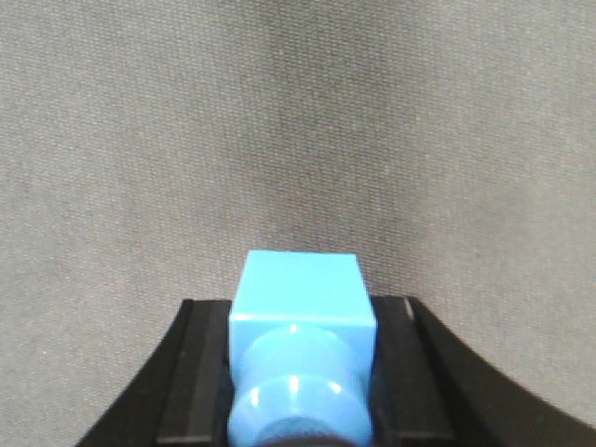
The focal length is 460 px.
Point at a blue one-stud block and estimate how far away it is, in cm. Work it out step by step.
Position in the image: (303, 325)
Edge pixels: (229, 348), (372, 349)
Size in the image = √((372 - 229)² + (349 - 348)²) = 143 px
True size ≈ 2.7 cm
Distance from the camera = focal length · true size / size in the image = 460 · 2.7 / 143 = 8.7 cm
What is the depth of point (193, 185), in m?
0.202
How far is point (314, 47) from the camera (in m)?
0.189
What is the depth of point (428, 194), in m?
0.192
